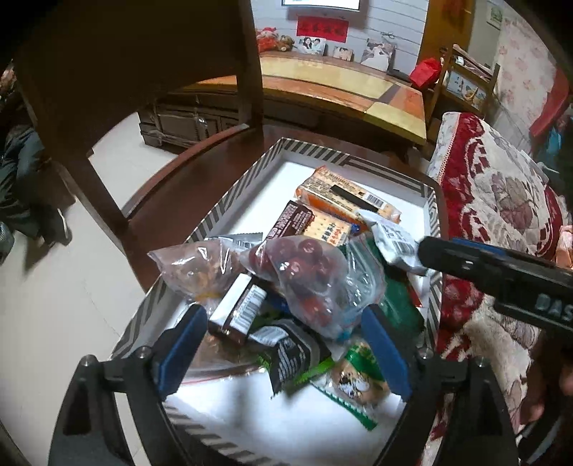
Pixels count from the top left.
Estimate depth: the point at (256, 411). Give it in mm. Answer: Its depth is about 132 mm.
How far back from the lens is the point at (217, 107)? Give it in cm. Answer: I'd say 67.5 cm.
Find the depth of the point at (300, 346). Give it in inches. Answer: Estimated at 5.2 in.
